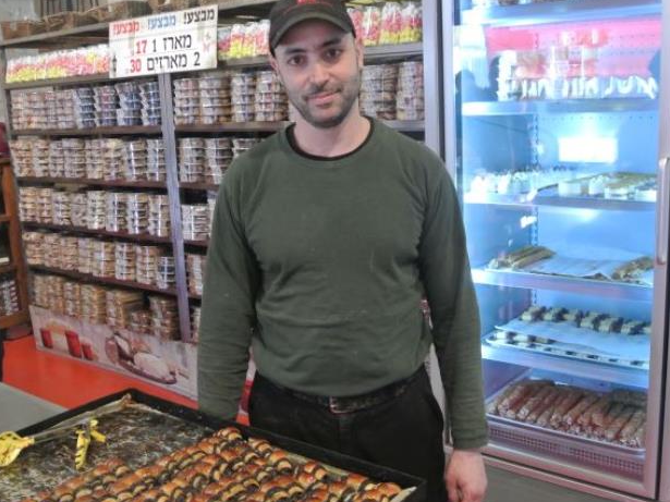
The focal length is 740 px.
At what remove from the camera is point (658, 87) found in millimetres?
2760

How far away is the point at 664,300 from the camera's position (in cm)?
266

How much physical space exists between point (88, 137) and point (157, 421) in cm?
403

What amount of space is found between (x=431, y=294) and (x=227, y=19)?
2962mm

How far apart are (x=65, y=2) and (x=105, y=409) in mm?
5311

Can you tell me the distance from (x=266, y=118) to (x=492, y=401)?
186 centimetres

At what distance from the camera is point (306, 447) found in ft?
4.75

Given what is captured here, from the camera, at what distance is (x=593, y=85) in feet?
9.69

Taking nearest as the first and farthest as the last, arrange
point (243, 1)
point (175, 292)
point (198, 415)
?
point (198, 415) < point (243, 1) < point (175, 292)

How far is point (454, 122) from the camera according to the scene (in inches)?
121

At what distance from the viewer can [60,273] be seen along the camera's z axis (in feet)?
18.6

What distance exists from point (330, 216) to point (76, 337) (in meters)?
4.30

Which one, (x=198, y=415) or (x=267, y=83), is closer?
(x=198, y=415)

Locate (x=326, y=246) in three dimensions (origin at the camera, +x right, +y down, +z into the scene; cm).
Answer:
(-2, -1, 171)

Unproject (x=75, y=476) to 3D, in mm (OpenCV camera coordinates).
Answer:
(-522, 455, 1526)

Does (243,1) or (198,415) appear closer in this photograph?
(198,415)

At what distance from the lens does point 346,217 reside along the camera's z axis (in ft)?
5.61

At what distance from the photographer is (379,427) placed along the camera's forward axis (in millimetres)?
1822

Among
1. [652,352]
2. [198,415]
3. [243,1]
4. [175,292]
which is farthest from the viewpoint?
[175,292]

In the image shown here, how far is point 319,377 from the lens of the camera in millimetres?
1776

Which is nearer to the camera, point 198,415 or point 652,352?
point 198,415

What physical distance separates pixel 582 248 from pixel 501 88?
879mm

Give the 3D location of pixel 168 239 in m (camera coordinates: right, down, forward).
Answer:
(-1.03, -0.07, 4.68)
